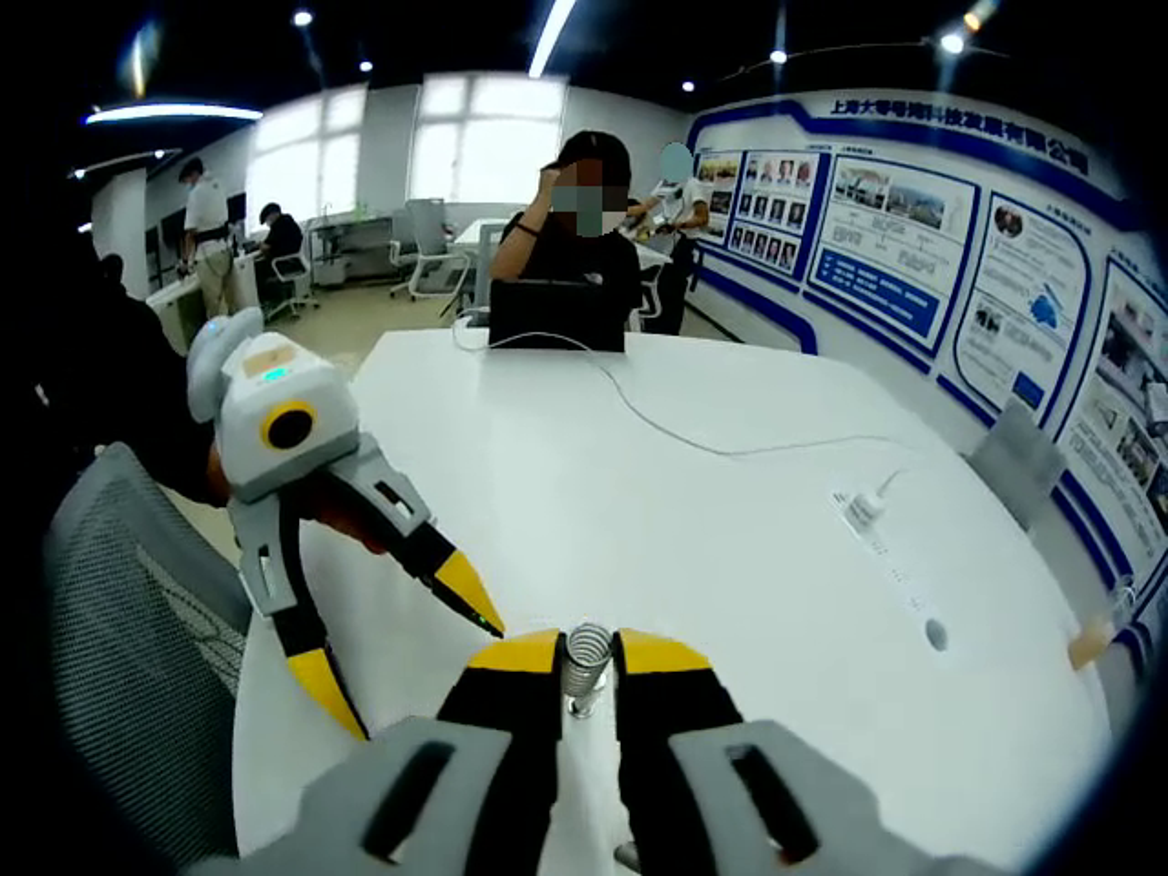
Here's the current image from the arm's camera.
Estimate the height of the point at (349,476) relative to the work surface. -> About 0.110 m.
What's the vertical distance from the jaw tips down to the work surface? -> About 0.117 m.
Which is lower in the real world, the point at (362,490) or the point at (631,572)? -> The point at (631,572).
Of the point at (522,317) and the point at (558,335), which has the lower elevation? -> The point at (558,335).
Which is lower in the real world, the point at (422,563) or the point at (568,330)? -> The point at (568,330).
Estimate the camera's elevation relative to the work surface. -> About 0.240 m.
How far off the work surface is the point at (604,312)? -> About 0.069 m.
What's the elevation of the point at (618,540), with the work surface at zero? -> About 0.000 m.
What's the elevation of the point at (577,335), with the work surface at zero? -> About 0.026 m.
